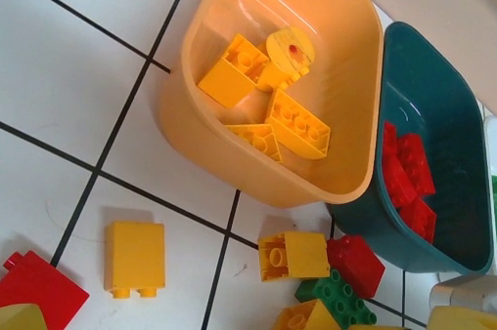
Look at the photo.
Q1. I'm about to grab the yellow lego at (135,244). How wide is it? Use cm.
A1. about 3.3 centimetres

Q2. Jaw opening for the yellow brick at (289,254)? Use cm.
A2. about 3.2 centimetres

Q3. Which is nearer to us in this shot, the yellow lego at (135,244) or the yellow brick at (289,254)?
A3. the yellow lego

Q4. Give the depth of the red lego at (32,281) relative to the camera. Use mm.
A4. about 188 millimetres

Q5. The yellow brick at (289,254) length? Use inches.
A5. about 1.9 inches

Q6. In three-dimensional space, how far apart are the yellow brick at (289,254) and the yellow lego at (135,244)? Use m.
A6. about 0.103 metres

